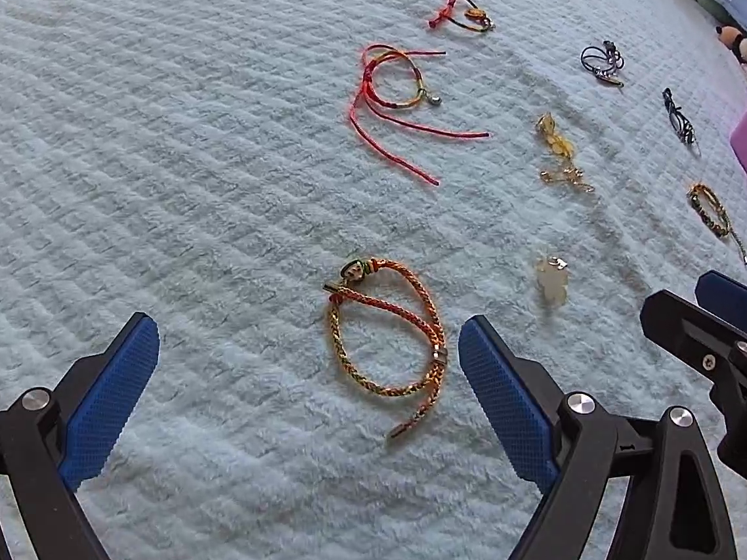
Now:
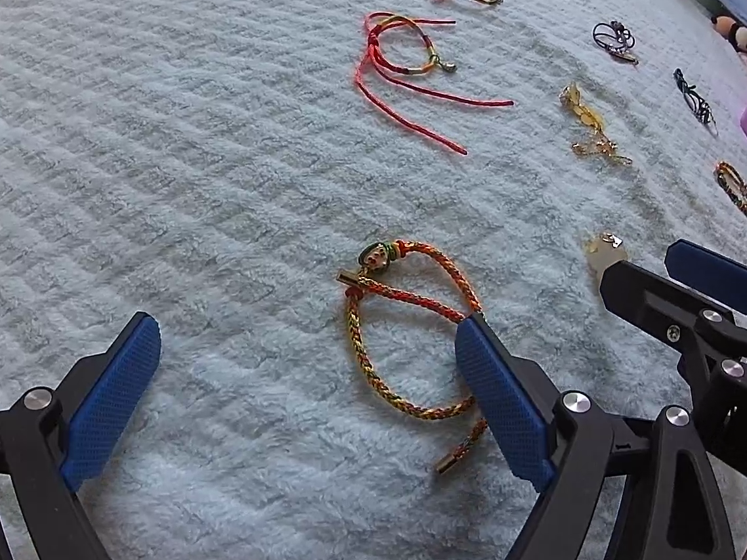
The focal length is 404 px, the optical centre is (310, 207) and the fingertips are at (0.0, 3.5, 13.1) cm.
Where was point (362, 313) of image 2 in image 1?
[341, 314]
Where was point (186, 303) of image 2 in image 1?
[208, 303]
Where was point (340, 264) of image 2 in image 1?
[326, 275]
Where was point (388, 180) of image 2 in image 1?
[370, 207]
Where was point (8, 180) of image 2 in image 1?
[55, 198]
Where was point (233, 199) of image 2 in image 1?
[245, 221]
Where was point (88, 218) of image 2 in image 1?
[128, 233]
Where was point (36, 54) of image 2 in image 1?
[69, 78]
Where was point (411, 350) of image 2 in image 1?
[377, 343]
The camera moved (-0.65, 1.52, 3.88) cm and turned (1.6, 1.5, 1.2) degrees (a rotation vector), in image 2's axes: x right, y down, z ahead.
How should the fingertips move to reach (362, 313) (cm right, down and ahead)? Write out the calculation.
In image 1: (341, 314)
Lens distortion: small
Without the rotation = (341, 314) rotated by (-1.6, -1.5, -1.2) degrees = (333, 325)
Shift in x = 333 - 362 = -29 px
Pixels from centre = 333 - 310 = 23 px
Depth = (focal length · move right - pixels from centre · move ahead) / shift = (404 · (-0.65) - 23 · 3.88) / (-29) = (-262.6 - 89.24) / (-29) = -351.84 / (-29) = 12.1 cm
Right of the camera = (x - centre x) · depth / focal length = (362 - 310) · 12.1 / 404 = 1.6 cm
Down from the camera = (y - centre y) · depth / focal length = (313 - 207) · 12.1 / 404 = 3.2 cm
Offset = (right, down, depth) - fingertips = (1.6, 3.2, 12.1) - (0.0, 3.5, 13.1) = (1.6, -0.3, -1.0) cm
Between the fingers? yes
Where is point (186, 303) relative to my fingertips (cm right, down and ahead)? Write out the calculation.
In image 1: (208, 303)
Lens distortion: small
Without the rotation = (208, 303) rotated by (-1.6, -1.5, -1.2) degrees = (198, 318)
Shift in y = 318 - 303 = 15 px
Pixels from centre = 318 - 207 = 111 px
Depth = (focal length · move down - pixels from centre · move ahead) / shift = (404 · 1.52 - 111 · 3.88) / 15 = (614.08 - 430.68) / 15 = 183.4 / 15 = 12.2 cm
Right of the camera ≈ -3.9 cm
Down from the camera ≈ 3.0 cm
Offset = (right, down, depth) - fingertips = (-3.9, 3.0, 12.2) - (0.0, 3.5, 13.1) = (-3.9, -0.5, -0.9) cm
Between the fingers? maybe
